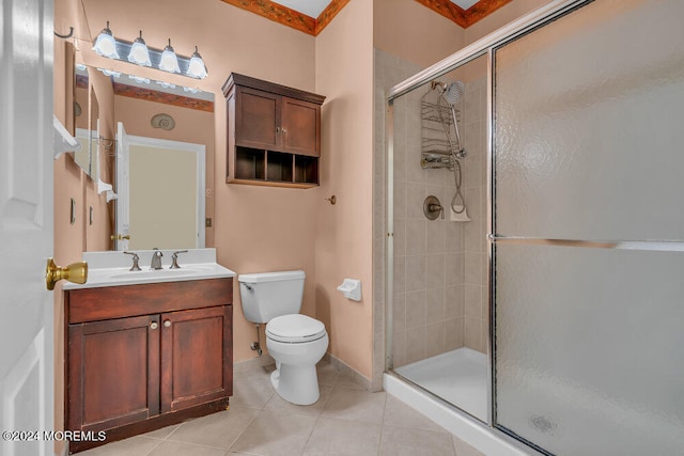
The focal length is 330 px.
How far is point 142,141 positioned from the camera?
213 cm

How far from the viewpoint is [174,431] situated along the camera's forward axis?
5.78ft

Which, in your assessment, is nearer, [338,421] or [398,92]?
[338,421]

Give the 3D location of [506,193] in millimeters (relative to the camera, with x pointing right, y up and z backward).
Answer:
(789, 165, -1606)

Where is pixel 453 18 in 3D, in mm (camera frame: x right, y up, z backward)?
(901, 1691, -2695)

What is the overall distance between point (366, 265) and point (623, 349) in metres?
1.36

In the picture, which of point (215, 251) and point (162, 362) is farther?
point (215, 251)

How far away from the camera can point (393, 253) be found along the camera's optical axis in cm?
230

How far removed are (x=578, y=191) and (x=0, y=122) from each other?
176 cm

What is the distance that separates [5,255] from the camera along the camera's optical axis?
0.43 meters

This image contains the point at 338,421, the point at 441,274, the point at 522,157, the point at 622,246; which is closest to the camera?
the point at 622,246

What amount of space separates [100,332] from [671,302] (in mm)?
2394

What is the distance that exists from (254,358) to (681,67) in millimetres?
2769

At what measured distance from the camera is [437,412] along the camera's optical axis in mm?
1848

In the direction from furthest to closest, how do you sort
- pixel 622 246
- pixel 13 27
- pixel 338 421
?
pixel 338 421 > pixel 622 246 > pixel 13 27

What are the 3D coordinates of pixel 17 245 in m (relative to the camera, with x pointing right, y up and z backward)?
(-0.47, -0.02, -0.48)

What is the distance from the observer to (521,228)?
5.13 ft

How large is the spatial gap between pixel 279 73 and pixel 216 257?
1.51 m

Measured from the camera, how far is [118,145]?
205cm

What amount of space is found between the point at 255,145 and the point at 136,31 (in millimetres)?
999

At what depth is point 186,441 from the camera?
169cm

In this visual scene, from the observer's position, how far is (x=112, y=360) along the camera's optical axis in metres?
1.61
